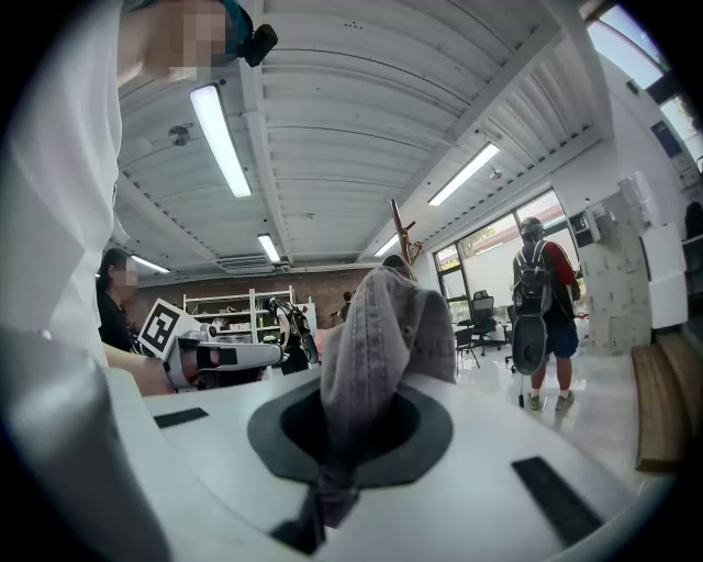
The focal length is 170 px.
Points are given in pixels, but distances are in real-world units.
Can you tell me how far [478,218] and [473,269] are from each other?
1.203m

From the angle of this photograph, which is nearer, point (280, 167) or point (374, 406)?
point (374, 406)

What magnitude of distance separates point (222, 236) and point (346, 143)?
10.027 ft

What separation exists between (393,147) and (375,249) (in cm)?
323.9

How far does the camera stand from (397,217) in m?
0.867

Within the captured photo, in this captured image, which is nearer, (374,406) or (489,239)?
(374,406)

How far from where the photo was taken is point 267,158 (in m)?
1.402

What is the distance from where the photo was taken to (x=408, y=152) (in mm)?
1722

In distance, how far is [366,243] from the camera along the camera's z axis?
4.228m

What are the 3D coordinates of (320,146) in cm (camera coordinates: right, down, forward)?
(-38.3, -153.0, 154.6)

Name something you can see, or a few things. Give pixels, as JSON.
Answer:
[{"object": "cap", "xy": [379, 340]}]

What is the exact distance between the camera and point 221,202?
200.8cm

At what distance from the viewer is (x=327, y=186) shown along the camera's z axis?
2.200m

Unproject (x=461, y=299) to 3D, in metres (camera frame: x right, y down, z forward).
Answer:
(2.839, 0.455, 3.919)

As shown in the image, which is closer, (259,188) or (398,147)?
(398,147)

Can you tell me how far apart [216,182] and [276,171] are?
85.4 centimetres

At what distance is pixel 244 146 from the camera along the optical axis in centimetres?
130.1

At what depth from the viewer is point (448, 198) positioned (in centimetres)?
268.7
